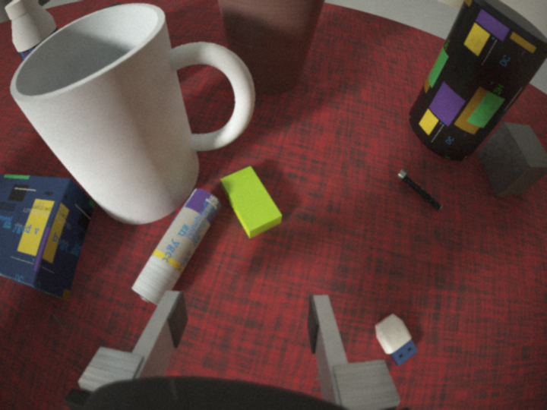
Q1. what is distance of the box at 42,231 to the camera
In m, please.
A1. 0.116 m

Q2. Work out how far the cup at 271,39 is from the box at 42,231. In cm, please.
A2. 17.9 cm

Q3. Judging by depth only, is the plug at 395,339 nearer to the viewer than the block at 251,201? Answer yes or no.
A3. yes

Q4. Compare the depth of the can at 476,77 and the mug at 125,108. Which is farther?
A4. the can

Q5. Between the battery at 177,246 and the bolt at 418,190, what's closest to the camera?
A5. the battery

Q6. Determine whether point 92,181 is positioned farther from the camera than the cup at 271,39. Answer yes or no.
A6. no

